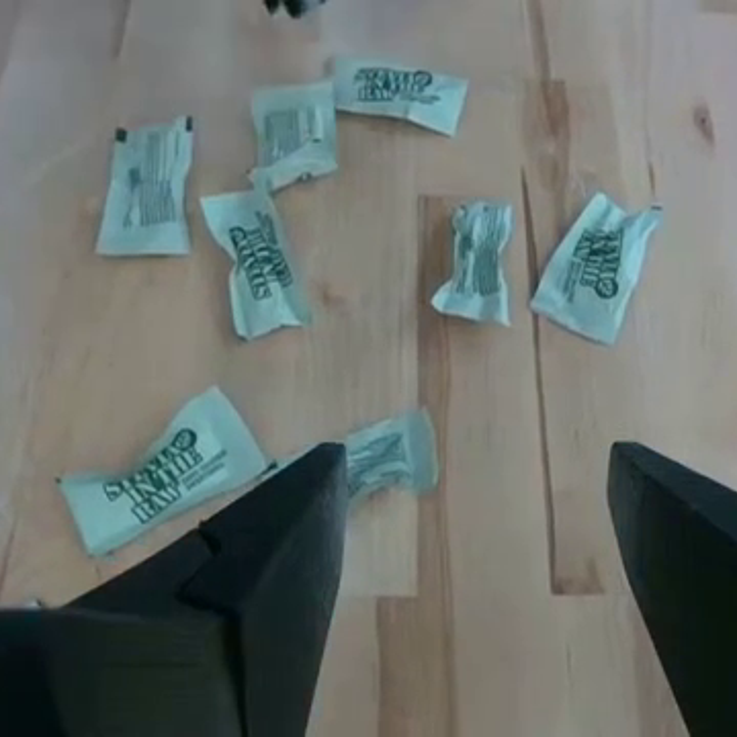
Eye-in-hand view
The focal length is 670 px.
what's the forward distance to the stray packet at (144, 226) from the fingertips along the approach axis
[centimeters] 16.1 cm.
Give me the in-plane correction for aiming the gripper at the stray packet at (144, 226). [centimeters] Left: 12.1 cm, up: 1.6 cm.
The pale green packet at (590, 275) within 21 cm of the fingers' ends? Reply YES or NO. YES.
